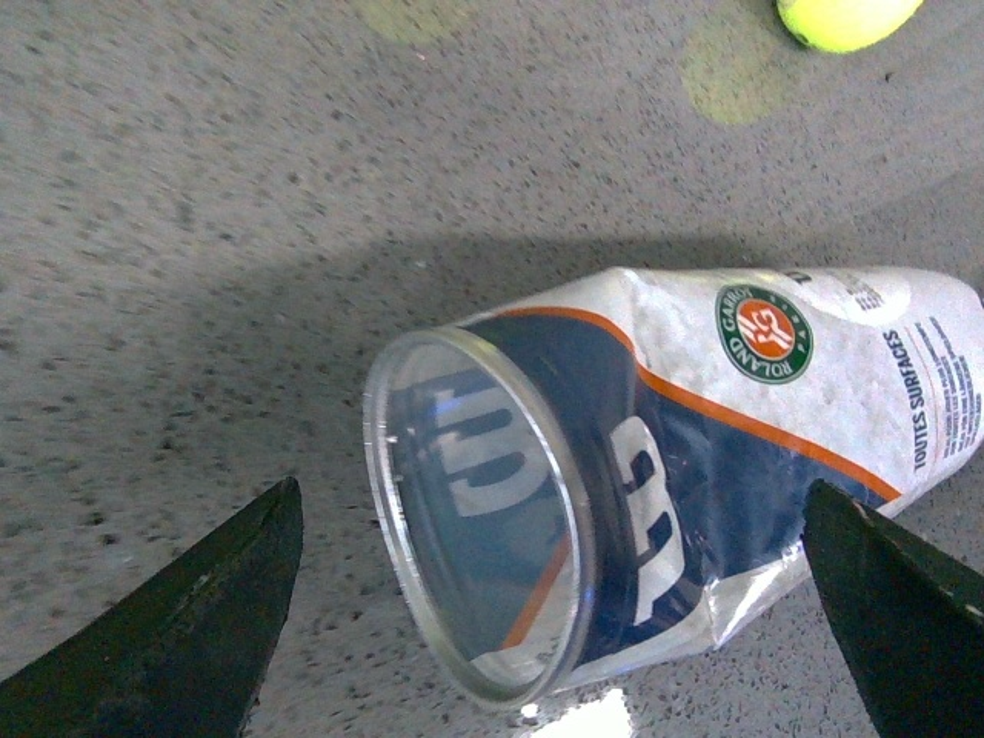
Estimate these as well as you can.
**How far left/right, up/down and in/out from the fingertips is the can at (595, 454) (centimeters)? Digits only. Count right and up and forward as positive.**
(1.0, 0.3, 1.0)

